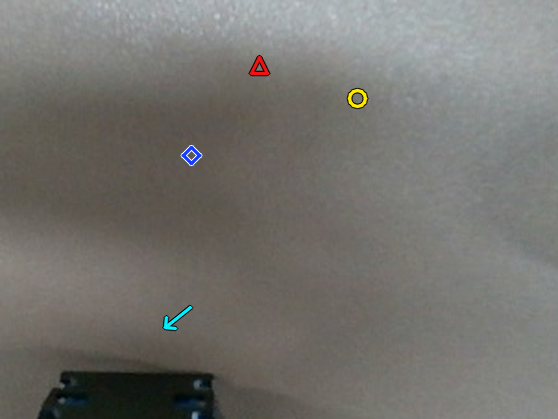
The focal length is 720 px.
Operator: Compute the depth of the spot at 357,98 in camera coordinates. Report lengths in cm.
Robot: 13.7
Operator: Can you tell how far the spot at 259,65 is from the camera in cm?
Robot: 13.4
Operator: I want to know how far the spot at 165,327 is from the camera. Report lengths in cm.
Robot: 14.3
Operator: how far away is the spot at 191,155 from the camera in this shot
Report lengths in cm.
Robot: 13.6
